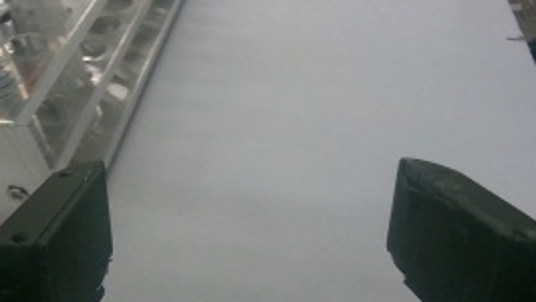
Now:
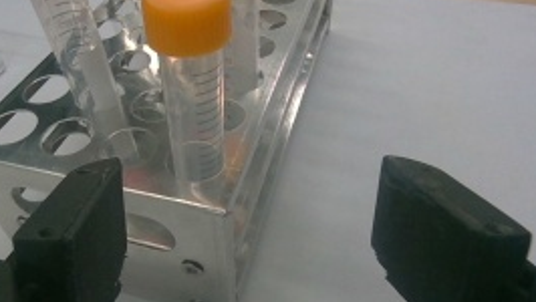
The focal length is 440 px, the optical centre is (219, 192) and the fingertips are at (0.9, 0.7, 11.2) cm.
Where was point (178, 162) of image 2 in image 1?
out of view
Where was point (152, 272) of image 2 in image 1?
out of view
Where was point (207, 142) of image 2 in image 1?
out of view
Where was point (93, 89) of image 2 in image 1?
out of view
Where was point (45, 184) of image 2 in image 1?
out of view
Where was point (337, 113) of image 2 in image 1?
[194, 61]
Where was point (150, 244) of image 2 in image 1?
out of view
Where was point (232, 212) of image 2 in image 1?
[27, 125]
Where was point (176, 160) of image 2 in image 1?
out of view
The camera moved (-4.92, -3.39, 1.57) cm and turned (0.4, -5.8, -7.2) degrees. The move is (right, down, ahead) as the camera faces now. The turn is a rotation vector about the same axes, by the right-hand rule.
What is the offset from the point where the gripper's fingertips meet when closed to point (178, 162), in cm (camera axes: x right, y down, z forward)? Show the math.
Same point in image 1: out of view, so can't triangulate
Depth by eye ≈ 13.2 cm
Right of the camera = (x − centre x) × depth / focal length = (178 − 219) × 13.2 / 440 = -1.2 cm
Down from the camera = (y − centre y) × depth / focal length = (162 − 192) × 13.2 / 440 = -0.9 cm
Offset = (right, down, depth) − fingertips = (-1.2, -0.9, 13.2) − (0.9, 0.7, 11.2) = (-2.1, -1.6, 2.0) cm
Between the fingers? no
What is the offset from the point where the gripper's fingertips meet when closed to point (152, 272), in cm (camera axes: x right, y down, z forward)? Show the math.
Same point in image 1: out of view, so can't triangulate
Depth by eye ≈ 17.1 cm
Right of the camera = (x − centre x) × depth / focal length = (152 − 219) × 17.1 / 440 = -2.6 cm
Down from the camera = (y − centre y) × depth / focal length = (272 − 192) × 17.1 / 440 = 3.1 cm
Offset = (right, down, depth) − fingertips = (-2.6, 3.1, 17.1) − (0.9, 0.7, 11.2) = (-3.5, 2.4, 5.9) cm
Between the fingers? no
